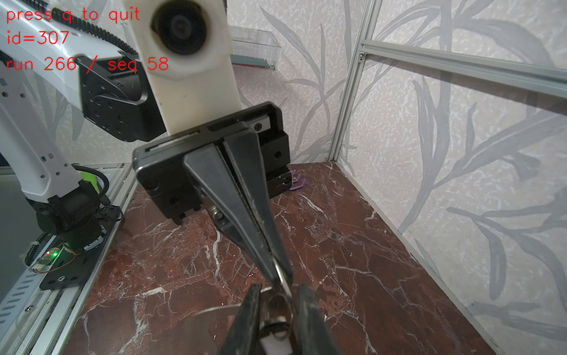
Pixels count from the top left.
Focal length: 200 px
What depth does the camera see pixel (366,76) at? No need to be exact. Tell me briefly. I'd estimate 667 millimeters.
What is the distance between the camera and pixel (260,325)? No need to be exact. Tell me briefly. Roughly 81 millimeters.
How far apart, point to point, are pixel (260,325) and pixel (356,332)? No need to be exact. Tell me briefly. Roughly 379 millimeters in a straight line.
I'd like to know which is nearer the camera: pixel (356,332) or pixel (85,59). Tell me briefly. It looks like pixel (85,59) is nearer.
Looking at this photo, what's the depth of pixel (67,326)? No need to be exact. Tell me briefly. Somewhere near 332 millimeters.
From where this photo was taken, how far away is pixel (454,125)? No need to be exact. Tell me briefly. Looks like 431 millimeters.
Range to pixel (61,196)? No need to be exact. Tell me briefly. I'd estimate 350 millimeters.
